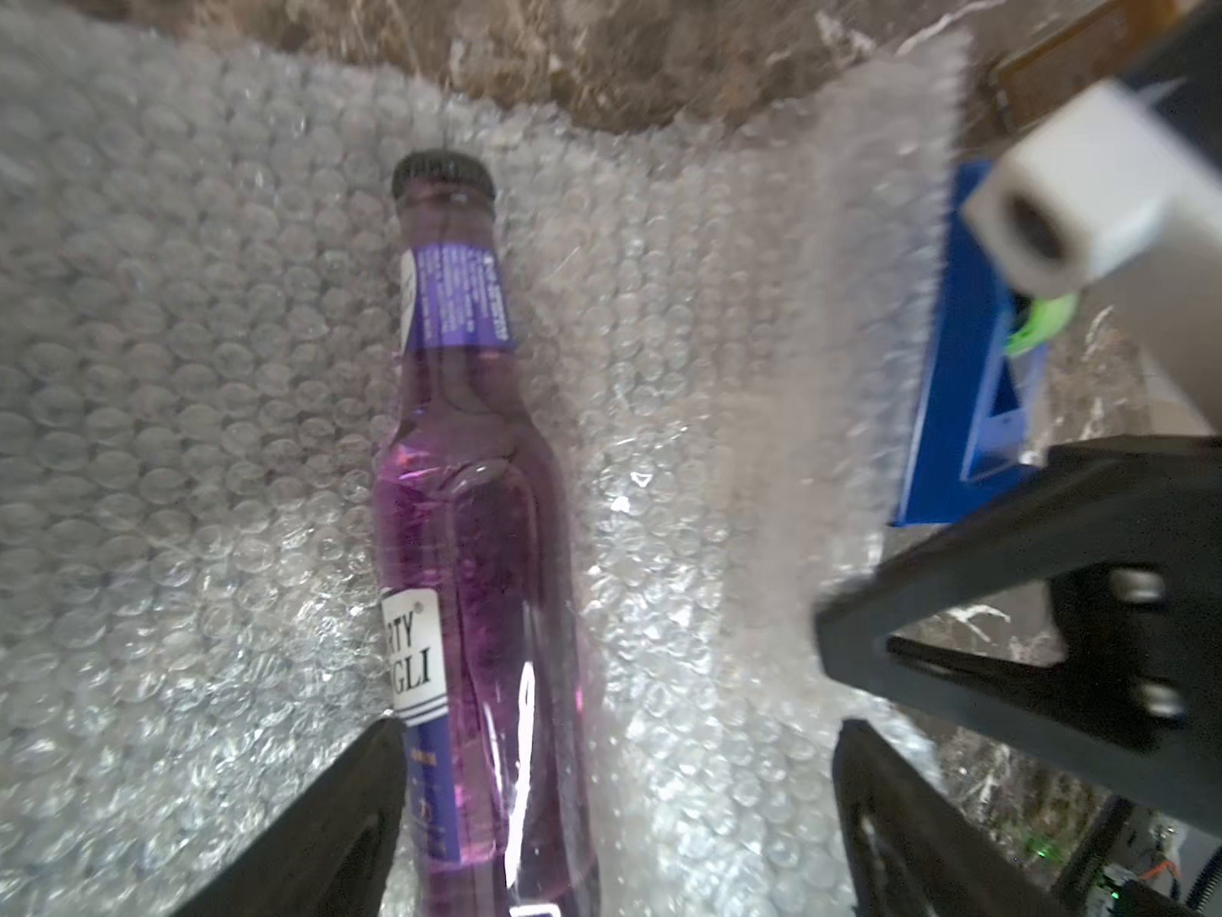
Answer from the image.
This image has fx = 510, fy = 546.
Operator: distance from the purple bottle located at x=479, y=555 to the white body label located at x=412, y=655? Measure in centimetres. No need to be exact. Tell me briefly.
Robot: About 3 cm apart.
Operator: How about the purple neck label located at x=458, y=298, does it exceed 4 cm across? (yes/no)
Robot: no
Operator: The bubble wrap located at x=128, y=413 is how far from the camera? Measure in centimetres. No need to be exact. Answer in a sentence.
Robot: The depth is 14 cm.
